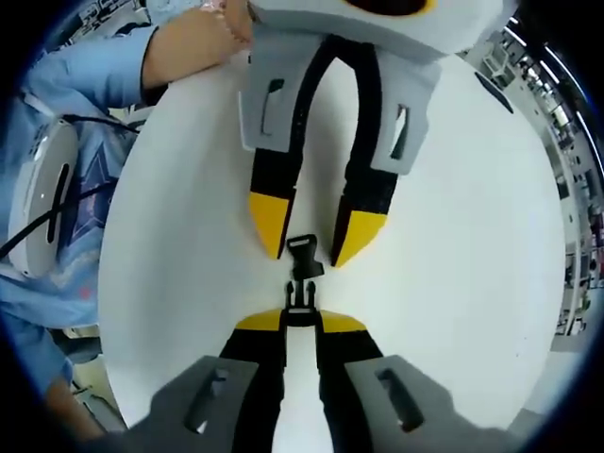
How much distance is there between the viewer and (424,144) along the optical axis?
6.16 inches

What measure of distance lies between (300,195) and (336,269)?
5.6 cm

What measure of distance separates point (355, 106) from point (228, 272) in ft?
0.584

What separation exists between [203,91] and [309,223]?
0.177 meters

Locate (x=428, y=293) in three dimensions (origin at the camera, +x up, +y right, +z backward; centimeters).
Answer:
(-5.4, 10.3, -13.0)

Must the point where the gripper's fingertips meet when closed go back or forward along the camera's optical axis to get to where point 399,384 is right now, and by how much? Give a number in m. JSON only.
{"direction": "back", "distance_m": 0.089}

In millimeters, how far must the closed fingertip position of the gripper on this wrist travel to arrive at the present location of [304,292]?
15

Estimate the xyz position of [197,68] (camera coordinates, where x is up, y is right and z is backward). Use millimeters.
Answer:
(183, -120, -155)

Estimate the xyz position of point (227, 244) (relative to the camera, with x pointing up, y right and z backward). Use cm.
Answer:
(-1.3, -4.9, -12.9)

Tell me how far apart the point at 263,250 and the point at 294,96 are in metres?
0.095

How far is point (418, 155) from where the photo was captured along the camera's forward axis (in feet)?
0.502

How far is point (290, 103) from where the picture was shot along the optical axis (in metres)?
0.070

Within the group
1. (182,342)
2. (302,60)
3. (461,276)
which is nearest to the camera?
(302,60)

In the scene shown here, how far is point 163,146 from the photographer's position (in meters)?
0.142

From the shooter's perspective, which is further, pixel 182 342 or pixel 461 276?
pixel 461 276

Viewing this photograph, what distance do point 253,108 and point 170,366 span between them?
18.9cm

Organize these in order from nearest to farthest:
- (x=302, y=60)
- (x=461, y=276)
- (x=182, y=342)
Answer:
1. (x=302, y=60)
2. (x=182, y=342)
3. (x=461, y=276)

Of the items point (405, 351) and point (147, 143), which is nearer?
point (405, 351)

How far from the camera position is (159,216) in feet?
0.426

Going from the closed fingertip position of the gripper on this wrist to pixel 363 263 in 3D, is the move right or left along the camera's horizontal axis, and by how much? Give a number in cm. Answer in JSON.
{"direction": "right", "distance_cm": 3.2}

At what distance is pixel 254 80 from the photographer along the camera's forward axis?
0.064 meters

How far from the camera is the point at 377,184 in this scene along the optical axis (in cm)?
9.0

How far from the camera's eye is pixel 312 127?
151 millimetres

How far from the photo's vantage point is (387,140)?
3.00 inches

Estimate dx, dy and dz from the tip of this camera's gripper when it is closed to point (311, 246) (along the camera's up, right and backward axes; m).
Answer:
(0.042, -0.004, 0.000)

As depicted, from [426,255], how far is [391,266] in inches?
1.37
